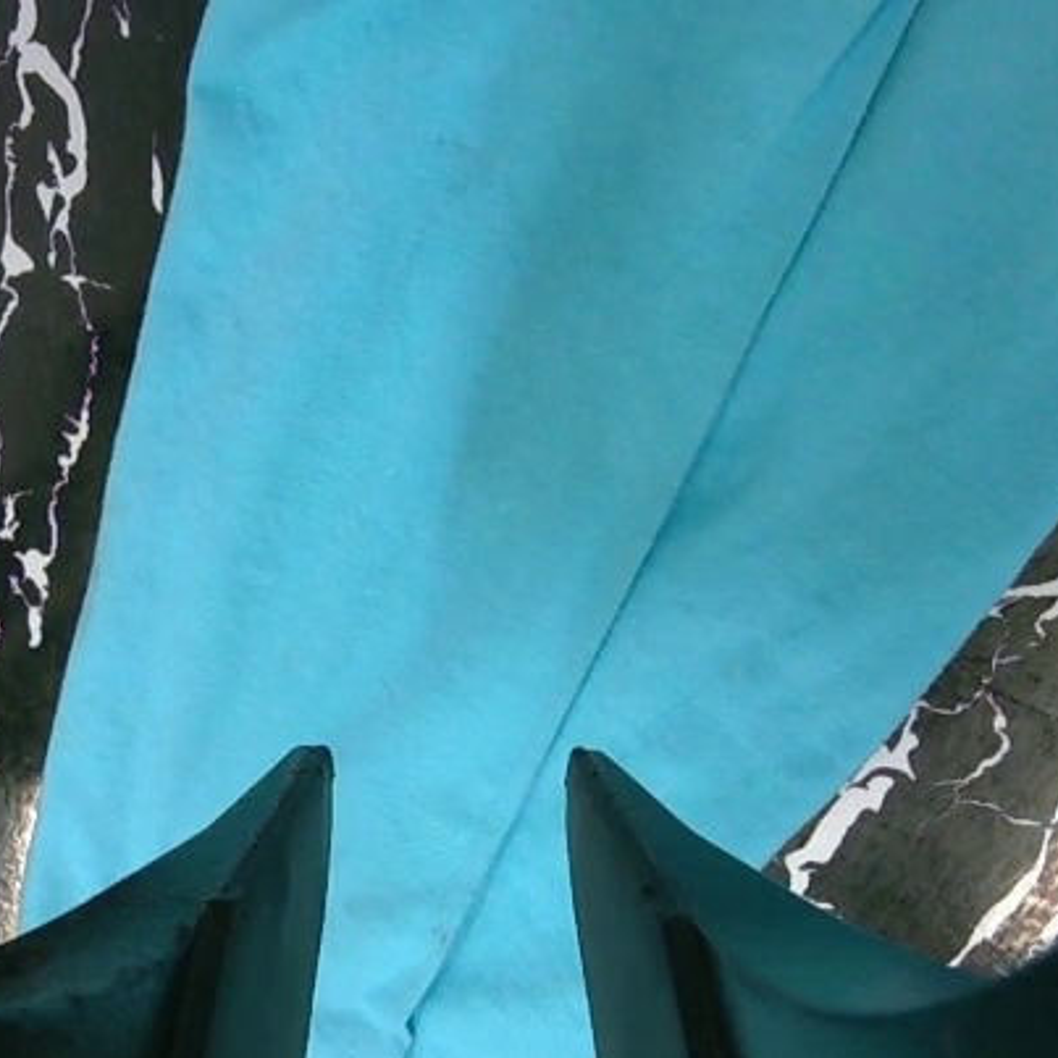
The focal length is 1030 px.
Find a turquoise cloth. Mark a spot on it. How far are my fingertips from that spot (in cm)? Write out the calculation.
Where the fingertips would meet: at (444, 775), depth ≈ 14.9 cm
Turquoise cloth: at (631, 368), depth ≈ 17.8 cm
Forward = object depth − fingertip depth = 17.8 − 14.9 = 2.9 cm
Right of the fingertips ≈ 3.2 cm
Down from the fingertips ≈ -6.6 cm
Total distance = √(forward² + right² + down²) = √(2.9² + 3.2² + (-6.6)²) = 7.9 cm
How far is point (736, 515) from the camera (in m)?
0.181
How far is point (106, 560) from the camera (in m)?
0.229
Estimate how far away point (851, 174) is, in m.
0.159
